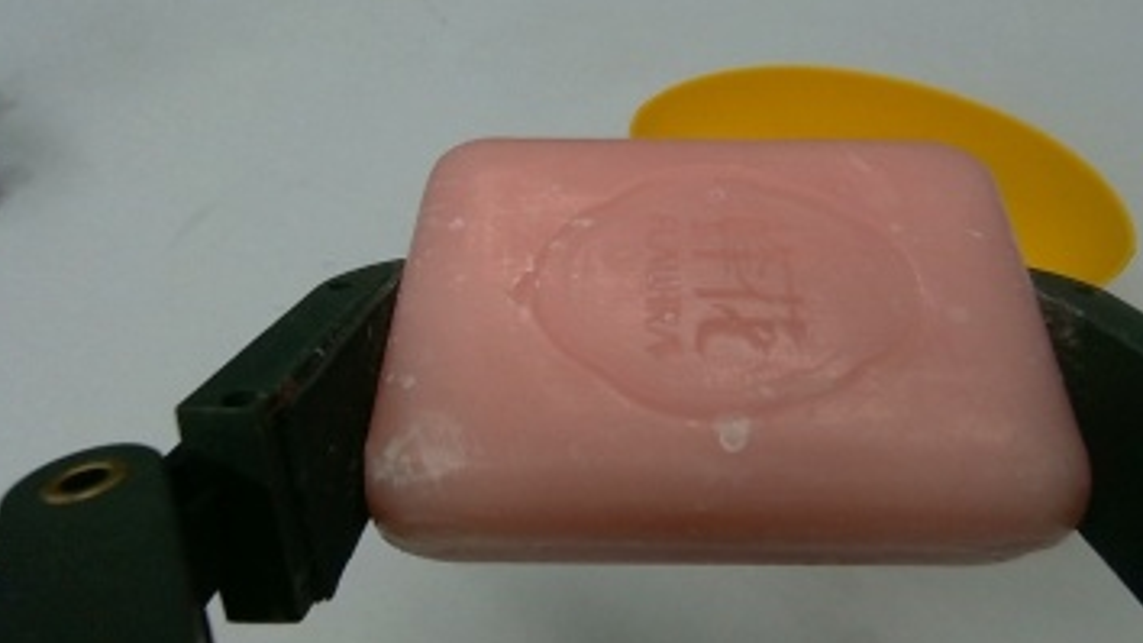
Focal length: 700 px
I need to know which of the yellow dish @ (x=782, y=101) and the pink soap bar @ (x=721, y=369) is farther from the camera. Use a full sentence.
In this photo, of the yellow dish @ (x=782, y=101) and the pink soap bar @ (x=721, y=369), the more distant one is the yellow dish.
